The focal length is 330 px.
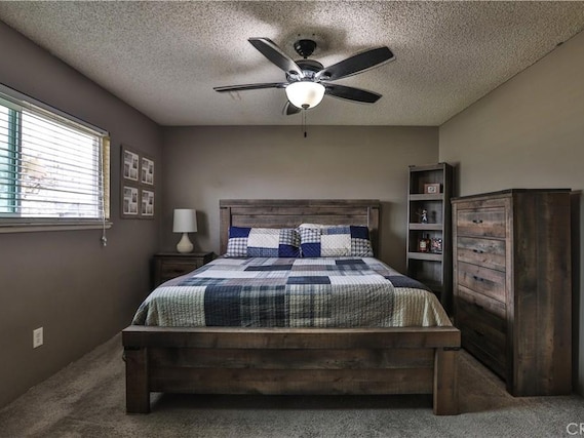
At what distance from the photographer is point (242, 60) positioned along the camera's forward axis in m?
2.39

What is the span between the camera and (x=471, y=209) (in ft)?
8.24

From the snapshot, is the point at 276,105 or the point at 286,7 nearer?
the point at 286,7

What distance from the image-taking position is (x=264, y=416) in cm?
187

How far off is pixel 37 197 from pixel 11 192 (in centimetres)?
19

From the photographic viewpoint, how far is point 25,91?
2163mm

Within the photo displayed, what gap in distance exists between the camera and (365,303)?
1.90 metres

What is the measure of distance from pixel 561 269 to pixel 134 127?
3859mm

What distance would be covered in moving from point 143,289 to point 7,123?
2.07 meters

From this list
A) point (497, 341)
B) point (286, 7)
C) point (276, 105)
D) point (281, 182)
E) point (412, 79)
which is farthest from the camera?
point (281, 182)

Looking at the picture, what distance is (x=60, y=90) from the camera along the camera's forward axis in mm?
2458

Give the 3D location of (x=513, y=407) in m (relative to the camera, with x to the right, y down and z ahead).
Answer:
(1.30, 1.11, 1.89)

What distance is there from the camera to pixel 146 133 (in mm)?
3770

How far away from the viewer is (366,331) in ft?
6.05

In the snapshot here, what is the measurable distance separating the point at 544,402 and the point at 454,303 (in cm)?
97

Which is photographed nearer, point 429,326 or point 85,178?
point 429,326

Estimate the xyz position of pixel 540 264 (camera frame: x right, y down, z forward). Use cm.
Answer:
(155, 28, 200)

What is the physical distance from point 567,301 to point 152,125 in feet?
13.7

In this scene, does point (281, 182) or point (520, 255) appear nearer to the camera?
point (520, 255)

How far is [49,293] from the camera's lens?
2.36 meters

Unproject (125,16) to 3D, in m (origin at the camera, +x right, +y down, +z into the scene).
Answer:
(-0.94, -1.15, 1.92)

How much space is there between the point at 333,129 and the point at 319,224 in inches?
46.3

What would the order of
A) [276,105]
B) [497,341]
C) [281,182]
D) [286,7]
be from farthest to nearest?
[281,182]
[276,105]
[497,341]
[286,7]
